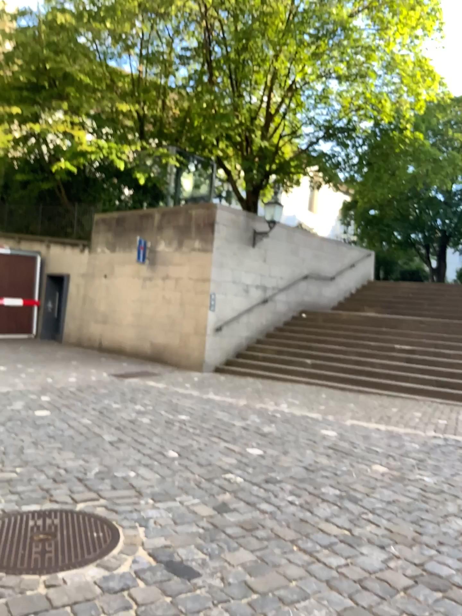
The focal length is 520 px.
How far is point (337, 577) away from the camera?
256 cm

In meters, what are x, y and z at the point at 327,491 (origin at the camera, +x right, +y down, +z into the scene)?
(0.72, 1.40, 3.83)

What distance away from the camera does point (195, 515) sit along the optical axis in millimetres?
3266

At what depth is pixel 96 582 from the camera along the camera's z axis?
2.31 m

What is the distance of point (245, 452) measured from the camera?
15.7ft

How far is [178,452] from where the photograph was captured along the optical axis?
15.3 ft

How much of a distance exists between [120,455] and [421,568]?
2.62 m

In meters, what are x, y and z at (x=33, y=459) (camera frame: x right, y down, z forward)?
(-1.59, 1.28, 4.18)

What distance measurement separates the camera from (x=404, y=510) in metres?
3.53

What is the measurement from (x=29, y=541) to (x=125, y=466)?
4.93 ft

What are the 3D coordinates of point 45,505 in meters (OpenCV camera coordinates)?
(-1.16, 1.29, 3.27)

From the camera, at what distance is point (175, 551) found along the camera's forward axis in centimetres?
272

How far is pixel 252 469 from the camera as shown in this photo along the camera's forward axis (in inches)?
169

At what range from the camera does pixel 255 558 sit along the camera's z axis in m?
2.71
